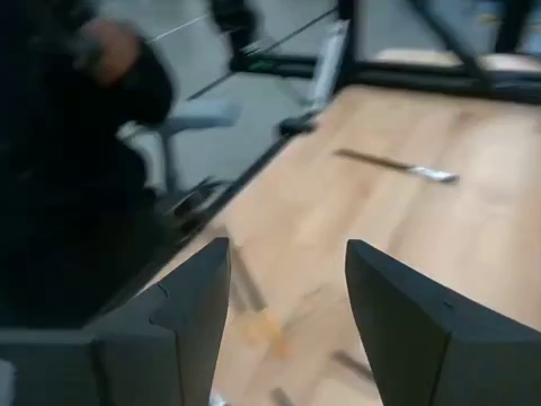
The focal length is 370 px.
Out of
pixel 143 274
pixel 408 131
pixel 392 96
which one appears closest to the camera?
pixel 143 274

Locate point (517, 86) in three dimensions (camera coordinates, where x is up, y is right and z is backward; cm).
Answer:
(16.7, 35.5, -53.3)

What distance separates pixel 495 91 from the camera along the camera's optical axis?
21.53 inches

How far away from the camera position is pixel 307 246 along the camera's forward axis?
388 mm

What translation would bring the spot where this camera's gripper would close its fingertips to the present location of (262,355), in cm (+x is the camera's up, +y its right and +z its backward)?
(-10.8, -1.4, -19.3)

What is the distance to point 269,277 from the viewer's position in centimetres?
36.4

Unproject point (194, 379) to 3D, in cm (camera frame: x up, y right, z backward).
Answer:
(-3.3, -1.4, -6.8)

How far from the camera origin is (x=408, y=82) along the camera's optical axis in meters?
0.609

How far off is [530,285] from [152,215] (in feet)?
1.181

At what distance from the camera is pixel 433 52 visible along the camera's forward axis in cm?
69.9

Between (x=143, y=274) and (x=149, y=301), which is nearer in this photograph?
(x=149, y=301)

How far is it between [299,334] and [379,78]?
0.485 meters

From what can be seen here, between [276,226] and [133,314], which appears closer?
[133,314]

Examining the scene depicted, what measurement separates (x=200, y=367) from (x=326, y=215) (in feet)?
1.165

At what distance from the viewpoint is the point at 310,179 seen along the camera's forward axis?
0.474 metres

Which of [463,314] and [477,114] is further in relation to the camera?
[477,114]

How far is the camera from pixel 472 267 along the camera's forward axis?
34.0 cm

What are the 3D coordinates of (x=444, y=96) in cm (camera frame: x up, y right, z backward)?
(16.9, 27.6, -58.8)

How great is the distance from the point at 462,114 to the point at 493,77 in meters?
0.073

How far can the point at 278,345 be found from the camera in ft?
1.009

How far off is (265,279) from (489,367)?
1.042 feet

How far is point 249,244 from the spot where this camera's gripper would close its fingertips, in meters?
0.296

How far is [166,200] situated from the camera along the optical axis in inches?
15.45

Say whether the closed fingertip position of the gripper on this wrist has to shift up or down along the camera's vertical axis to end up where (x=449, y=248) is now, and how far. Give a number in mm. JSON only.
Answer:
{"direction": "down", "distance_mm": 25}

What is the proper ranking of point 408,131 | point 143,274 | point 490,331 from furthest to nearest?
point 408,131, point 143,274, point 490,331

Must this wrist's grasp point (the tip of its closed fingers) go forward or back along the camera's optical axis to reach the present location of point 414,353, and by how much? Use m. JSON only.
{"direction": "back", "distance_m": 0.039}

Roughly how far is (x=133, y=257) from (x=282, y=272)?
0.568 ft
